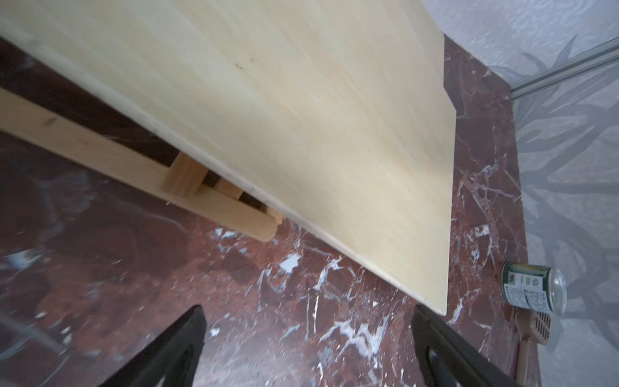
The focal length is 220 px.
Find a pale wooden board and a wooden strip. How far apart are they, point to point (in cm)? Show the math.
Pale wooden board: pixel (297, 93), depth ≈ 14.8 cm
Wooden strip: pixel (138, 168), depth ≈ 13.6 cm
Difference across the image ≈ 11.0 cm
Depth difference = 14.8 - 13.6 = 1.2 cm
Distance = √(difference across the image² + depth difference²) = √(11.0² + 1.2²) = 11.1 cm
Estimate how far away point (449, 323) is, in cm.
31.6
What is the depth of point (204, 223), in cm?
17.7
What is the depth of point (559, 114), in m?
0.50
